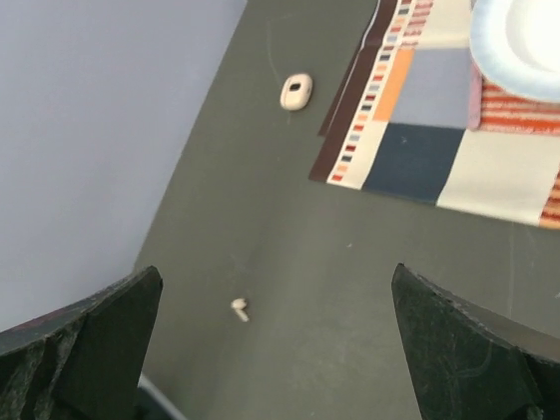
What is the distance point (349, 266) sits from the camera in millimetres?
436

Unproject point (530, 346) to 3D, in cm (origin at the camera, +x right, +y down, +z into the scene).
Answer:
(5.0, 2.7, 7.5)

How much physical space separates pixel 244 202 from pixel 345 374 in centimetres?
28.2

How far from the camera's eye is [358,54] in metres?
0.53

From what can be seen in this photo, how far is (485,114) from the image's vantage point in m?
0.40

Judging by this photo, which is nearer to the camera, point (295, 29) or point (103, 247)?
point (295, 29)

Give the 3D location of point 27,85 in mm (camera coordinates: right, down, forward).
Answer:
(-370, -182, 579)

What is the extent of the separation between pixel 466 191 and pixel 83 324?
374 millimetres

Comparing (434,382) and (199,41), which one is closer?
(434,382)

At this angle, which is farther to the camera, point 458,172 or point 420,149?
point 420,149

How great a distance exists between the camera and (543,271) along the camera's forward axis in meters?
0.32

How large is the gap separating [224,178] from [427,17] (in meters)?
0.36

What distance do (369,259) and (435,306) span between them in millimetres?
324

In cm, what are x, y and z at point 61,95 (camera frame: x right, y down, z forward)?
(-34.0, -17.7, 61.3)

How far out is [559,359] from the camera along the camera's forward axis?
0.07 m

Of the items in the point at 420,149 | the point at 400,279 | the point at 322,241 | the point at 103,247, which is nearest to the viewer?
the point at 400,279

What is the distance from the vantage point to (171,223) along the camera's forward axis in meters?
0.67

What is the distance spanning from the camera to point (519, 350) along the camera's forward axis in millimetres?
73

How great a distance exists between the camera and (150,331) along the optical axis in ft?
0.45

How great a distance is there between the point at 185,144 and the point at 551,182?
1.894 feet

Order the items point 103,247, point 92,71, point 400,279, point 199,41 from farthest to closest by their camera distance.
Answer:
1. point 199,41
2. point 103,247
3. point 92,71
4. point 400,279

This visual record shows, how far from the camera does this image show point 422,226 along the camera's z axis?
40.0 cm

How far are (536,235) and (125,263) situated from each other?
0.66 m
